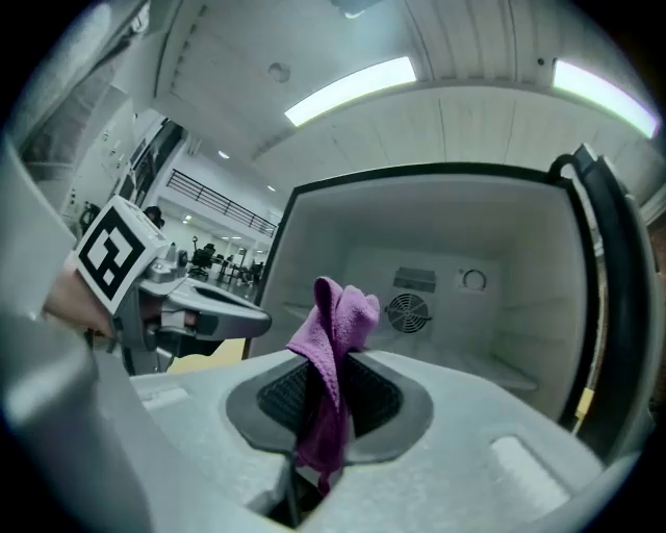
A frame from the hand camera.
I want to know how far the point at column 361, row 144 is from the camera. Give it in cm.
roughly 164.5 cm
Is the round fan grille at column 407, row 309 in front of the point at column 259, row 159, as seen from the camera?
yes
The point at column 472, row 328 and the point at column 327, row 163: which of them is farther from the lens?
the point at column 327, row 163
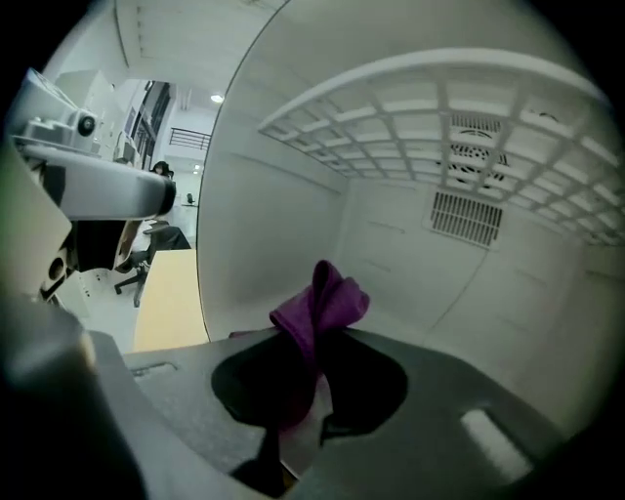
I want to know how far the cloth at column 321, row 299 is from the camera. Give it in cm.
roughly 9.6 cm
Is the point at column 210, row 208 in front of the point at column 292, row 165, as seen from the camera?
yes
The point at column 275, row 133 and the point at column 334, row 287: which of them is farther from the lens?
the point at column 275, row 133
